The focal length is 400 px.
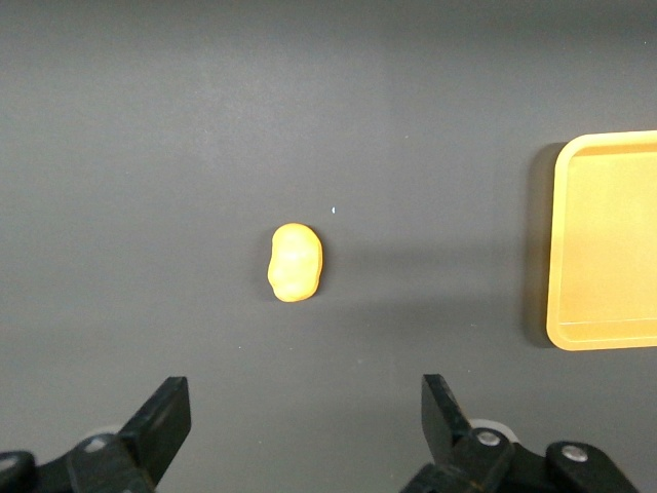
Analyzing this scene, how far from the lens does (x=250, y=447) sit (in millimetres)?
561

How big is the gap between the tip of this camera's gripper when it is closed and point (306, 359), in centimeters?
38.0

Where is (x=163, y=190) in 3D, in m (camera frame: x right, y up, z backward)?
(-0.206, 0.074, -0.486)

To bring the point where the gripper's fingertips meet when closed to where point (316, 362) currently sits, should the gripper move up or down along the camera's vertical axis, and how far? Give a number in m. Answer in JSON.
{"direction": "down", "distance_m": 0.087}

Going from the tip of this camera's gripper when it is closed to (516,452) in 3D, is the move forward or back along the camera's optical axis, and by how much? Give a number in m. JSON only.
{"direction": "back", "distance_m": 0.058}

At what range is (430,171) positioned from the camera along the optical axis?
0.48 m

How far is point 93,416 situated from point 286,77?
0.52 metres

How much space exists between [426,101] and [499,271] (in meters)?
0.23

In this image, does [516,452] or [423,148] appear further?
[423,148]

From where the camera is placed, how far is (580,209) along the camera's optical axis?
48.7 cm

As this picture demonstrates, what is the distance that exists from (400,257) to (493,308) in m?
0.14

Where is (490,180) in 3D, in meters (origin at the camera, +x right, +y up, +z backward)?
(0.194, 0.086, -0.485)

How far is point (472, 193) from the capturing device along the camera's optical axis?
1.601ft

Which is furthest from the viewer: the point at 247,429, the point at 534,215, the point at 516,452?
the point at 247,429

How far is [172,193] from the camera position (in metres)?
0.49

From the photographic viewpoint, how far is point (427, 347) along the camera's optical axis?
1.741ft

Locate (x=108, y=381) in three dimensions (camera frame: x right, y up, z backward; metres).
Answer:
(-0.305, -0.179, -0.540)

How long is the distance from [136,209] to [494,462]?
496 millimetres

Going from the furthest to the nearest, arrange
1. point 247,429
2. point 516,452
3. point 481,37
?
point 247,429
point 481,37
point 516,452

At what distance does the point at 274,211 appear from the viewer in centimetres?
49.3

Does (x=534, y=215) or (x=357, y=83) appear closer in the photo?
(x=357, y=83)

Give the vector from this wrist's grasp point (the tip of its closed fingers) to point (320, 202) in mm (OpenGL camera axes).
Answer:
(-3, 121, -326)

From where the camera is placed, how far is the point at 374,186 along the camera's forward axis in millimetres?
487

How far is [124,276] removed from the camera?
0.51m

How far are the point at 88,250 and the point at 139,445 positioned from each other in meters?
0.47

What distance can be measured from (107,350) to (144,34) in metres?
0.40

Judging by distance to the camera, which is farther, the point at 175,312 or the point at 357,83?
the point at 175,312
